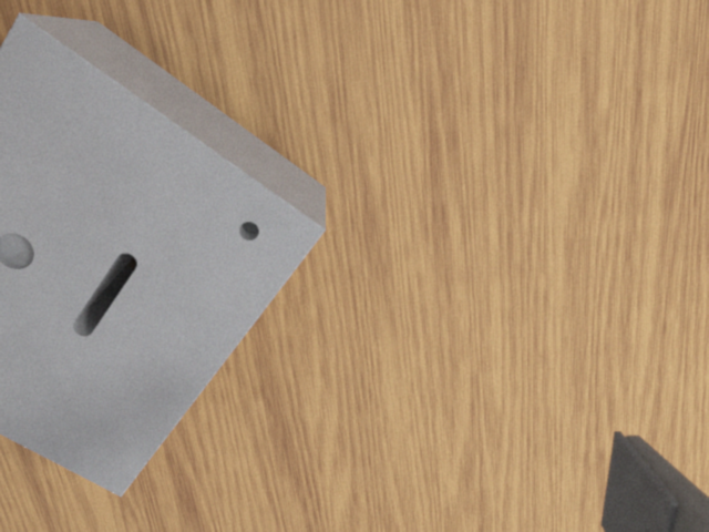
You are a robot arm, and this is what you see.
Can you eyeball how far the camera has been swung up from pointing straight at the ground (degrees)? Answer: 20
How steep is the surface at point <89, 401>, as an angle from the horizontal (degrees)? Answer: 0
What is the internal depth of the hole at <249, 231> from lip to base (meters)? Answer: 0.007
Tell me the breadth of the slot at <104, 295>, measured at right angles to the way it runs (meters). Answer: 0.007
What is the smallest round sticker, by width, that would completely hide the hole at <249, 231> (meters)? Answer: 0.006
